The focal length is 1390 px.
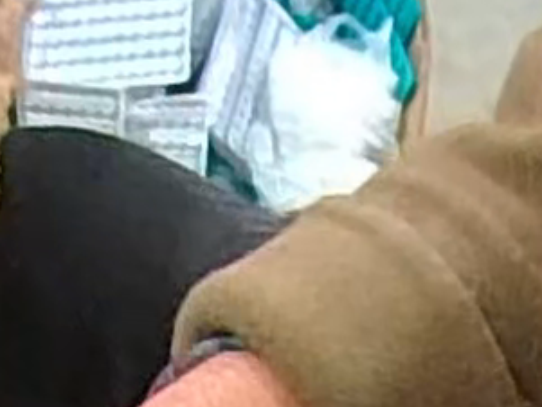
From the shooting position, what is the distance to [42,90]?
0.938m

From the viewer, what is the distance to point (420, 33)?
102.2 centimetres

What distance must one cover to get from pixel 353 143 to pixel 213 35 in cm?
12.6

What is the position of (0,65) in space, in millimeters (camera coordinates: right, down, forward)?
(-86, -44, 438)

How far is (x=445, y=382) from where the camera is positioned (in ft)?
0.877

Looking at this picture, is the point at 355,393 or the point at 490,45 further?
the point at 490,45

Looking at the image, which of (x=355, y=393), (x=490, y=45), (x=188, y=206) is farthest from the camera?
(x=490, y=45)

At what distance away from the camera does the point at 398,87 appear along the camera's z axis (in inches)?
39.79

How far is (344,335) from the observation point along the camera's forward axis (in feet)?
0.862

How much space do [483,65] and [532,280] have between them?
1136 millimetres

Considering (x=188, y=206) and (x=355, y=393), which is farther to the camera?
(x=188, y=206)

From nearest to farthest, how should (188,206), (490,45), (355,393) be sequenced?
(355,393) < (188,206) < (490,45)

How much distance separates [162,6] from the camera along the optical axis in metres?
0.991

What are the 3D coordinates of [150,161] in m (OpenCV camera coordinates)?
(-0.047, -0.016, 0.535)

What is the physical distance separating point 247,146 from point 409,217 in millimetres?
692

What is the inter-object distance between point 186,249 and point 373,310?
0.266 m

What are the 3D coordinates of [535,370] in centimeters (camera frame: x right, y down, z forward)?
(5.2, 3.3, 27.6)

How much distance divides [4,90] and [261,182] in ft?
1.774

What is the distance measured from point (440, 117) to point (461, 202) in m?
1.097

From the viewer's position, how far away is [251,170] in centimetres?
97.3

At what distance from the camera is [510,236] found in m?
0.284

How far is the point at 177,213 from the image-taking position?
52.7 cm
